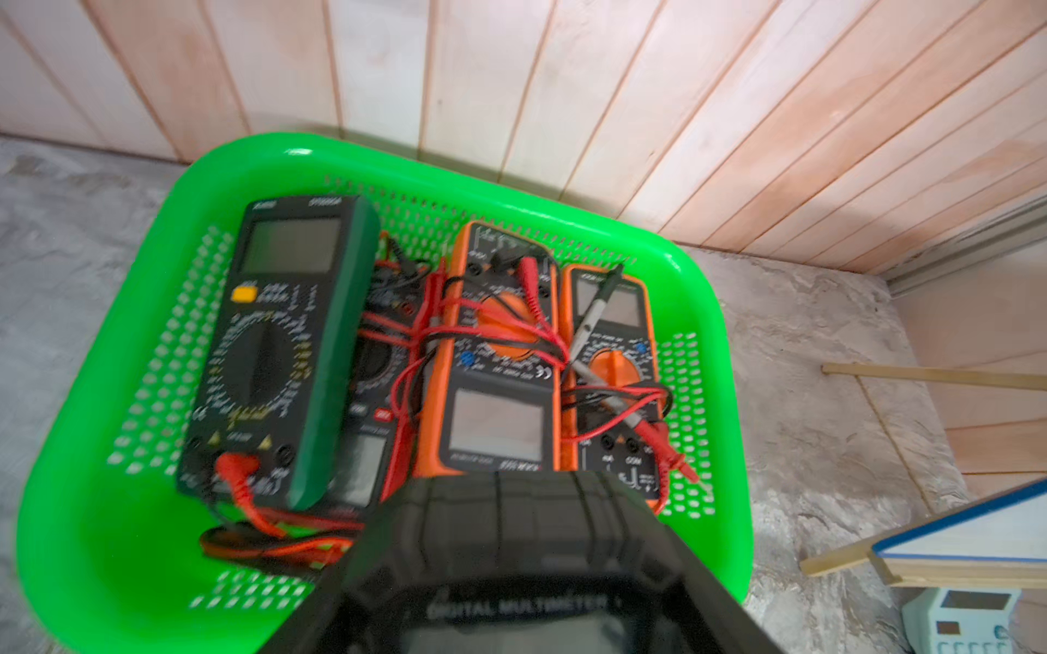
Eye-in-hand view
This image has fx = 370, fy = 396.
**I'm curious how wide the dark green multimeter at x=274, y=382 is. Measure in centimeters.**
about 8 centimeters

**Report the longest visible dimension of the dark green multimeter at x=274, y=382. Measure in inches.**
about 6 inches

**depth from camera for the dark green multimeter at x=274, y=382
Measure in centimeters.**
about 19 centimeters

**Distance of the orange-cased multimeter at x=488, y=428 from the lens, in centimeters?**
about 21 centimeters

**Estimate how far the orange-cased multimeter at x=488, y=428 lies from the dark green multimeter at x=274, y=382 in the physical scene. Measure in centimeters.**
about 11 centimeters

